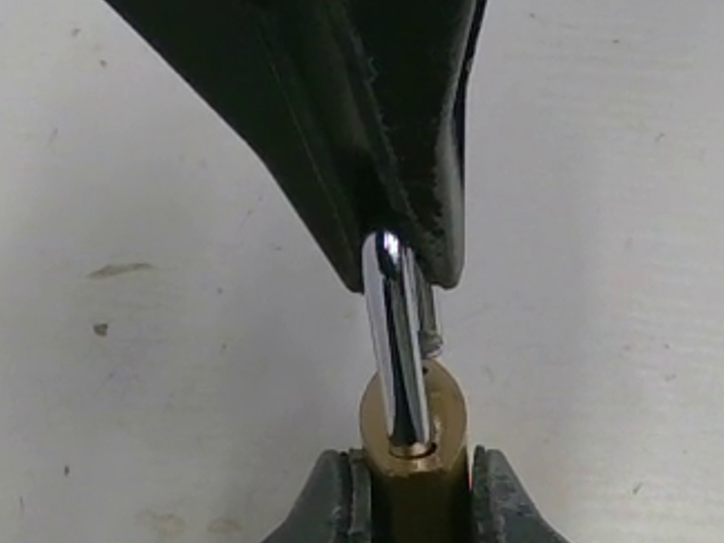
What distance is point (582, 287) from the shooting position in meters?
0.20

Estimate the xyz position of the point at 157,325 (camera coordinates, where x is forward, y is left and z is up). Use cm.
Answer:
(21.3, 4.8, -1.3)

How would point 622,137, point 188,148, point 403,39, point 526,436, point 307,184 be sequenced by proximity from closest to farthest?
1. point 403,39
2. point 307,184
3. point 526,436
4. point 622,137
5. point 188,148

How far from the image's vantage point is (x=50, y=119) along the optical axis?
0.25 metres

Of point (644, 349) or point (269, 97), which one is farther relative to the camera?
point (644, 349)

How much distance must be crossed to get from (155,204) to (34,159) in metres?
0.04

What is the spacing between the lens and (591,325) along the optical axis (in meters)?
0.19

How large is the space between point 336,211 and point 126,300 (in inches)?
4.63

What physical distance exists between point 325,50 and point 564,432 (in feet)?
0.38

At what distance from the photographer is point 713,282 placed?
0.19 meters

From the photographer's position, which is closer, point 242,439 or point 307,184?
point 307,184

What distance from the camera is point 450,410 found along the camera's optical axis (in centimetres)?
13.1

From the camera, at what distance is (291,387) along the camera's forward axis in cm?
19.8

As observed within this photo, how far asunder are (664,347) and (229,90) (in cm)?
12.6

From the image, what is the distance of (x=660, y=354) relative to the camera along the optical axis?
0.19 metres

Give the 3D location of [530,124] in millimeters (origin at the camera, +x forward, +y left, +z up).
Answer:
(223, -43, 37)

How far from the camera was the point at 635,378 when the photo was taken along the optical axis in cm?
18.4
